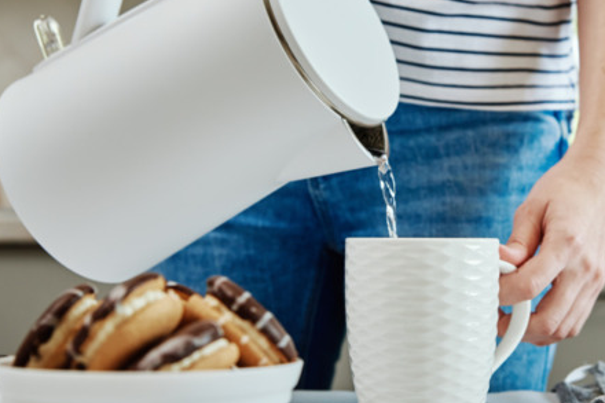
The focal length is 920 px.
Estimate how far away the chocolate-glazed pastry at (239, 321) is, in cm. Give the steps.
Endpoints: (207, 280), (293, 362)
Real size ≈ 5.5 cm
Size in pixels = √((293 − 207)² + (362 − 280)²) = 119 px
Depth = focal length × real size / size in pixels = 920 × 5.5 / 119 = 42.5 cm
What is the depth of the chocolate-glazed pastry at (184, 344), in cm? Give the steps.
Endpoints: (130, 365), (237, 360)
Real size ≈ 4.4 cm
Size in pixels = √((237 − 130)² + (365 − 360)²) = 107 px
Depth = focal length × real size / size in pixels = 920 × 4.4 / 107 = 37.8 cm
